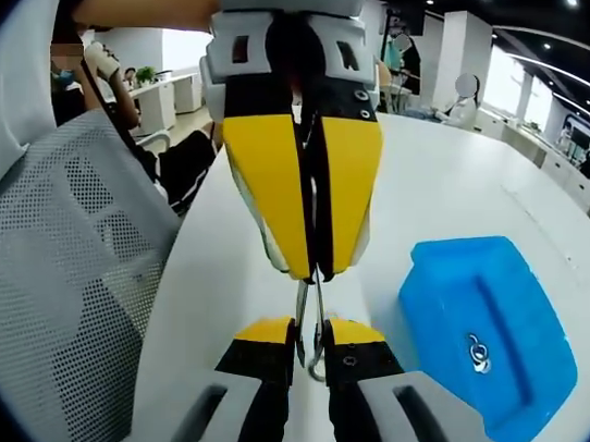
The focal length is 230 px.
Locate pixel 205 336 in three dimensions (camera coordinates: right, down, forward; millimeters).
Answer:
(-66, 83, 143)

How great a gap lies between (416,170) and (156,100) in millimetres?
3489

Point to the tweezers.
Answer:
[303, 299]

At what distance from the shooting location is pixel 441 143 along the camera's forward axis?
1.646ft

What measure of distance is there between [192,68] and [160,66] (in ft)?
2.46

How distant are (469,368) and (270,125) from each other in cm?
14.6

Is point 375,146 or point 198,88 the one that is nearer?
point 375,146

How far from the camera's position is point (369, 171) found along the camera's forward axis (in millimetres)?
72

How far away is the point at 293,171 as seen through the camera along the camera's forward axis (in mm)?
70

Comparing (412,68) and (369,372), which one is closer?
(369,372)

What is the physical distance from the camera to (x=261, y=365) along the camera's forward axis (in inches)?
2.64

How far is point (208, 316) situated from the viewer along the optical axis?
156mm

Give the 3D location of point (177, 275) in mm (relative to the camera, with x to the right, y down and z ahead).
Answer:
(-104, 49, 182)

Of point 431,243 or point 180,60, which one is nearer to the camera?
point 431,243

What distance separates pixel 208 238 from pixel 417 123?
0.73 meters

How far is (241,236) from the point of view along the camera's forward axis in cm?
22.4

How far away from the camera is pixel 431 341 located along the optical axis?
11.6 centimetres

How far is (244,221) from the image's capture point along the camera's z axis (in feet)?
0.79
